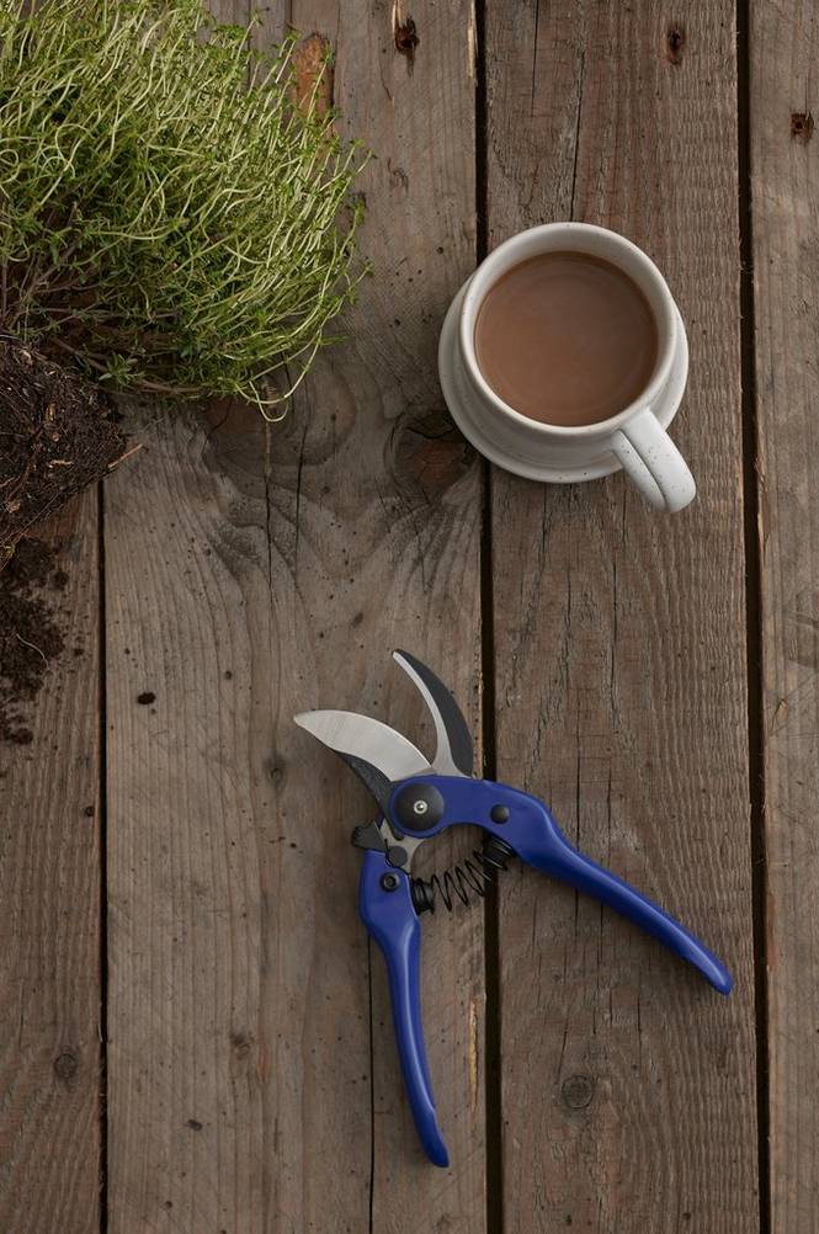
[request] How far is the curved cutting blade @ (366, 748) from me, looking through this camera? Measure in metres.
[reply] about 0.706 m
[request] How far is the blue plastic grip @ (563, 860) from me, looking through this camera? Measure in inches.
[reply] about 27.6 in
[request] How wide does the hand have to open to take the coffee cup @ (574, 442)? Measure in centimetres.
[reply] about 9.3 cm
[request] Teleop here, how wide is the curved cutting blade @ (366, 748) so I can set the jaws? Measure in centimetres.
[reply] about 2.1 cm
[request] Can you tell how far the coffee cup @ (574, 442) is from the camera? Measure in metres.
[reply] about 0.686 m
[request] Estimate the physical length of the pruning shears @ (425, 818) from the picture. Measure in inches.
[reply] about 7.8 in
